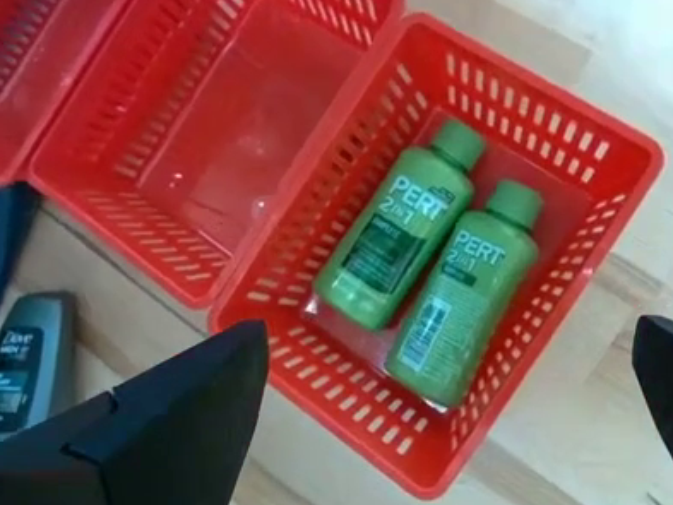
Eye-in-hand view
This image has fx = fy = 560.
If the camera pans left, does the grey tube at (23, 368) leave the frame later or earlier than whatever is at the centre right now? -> later
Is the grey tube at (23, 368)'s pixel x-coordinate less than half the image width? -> yes
